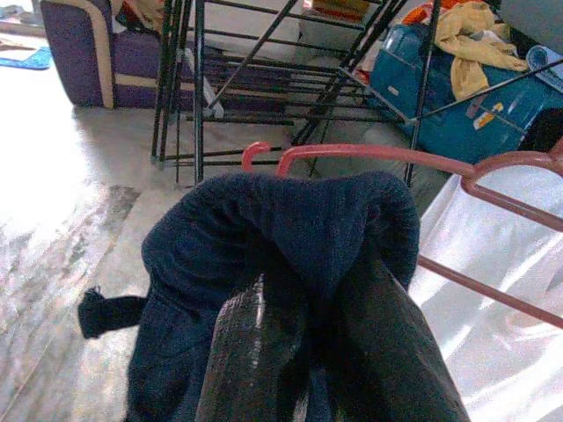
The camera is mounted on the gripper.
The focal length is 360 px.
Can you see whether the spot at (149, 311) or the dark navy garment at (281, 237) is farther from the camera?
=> The spot at (149, 311).
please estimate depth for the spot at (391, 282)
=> 2.5 inches.
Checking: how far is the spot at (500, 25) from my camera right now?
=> 34.8 inches.
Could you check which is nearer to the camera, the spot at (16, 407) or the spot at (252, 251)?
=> The spot at (252, 251).
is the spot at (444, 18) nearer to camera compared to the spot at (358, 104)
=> Yes.
